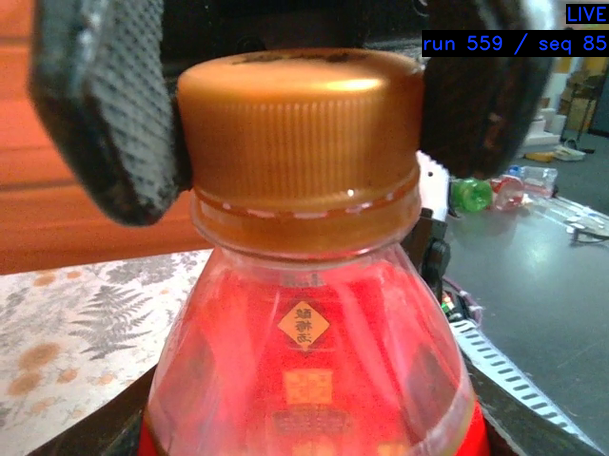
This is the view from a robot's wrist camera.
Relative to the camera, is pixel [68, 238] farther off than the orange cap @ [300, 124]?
yep

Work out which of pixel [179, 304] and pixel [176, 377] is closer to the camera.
pixel [176, 377]

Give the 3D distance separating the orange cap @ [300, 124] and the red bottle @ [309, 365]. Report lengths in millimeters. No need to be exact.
37 mm

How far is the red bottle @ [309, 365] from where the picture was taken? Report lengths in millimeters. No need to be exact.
59 mm

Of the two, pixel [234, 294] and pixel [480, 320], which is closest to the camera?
pixel [234, 294]

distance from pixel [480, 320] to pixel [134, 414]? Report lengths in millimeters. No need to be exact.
478 mm

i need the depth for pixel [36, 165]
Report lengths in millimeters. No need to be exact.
564 mm

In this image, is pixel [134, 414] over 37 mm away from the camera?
yep

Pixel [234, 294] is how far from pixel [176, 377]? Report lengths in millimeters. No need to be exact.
18 mm

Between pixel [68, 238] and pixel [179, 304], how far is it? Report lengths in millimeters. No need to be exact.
271 mm

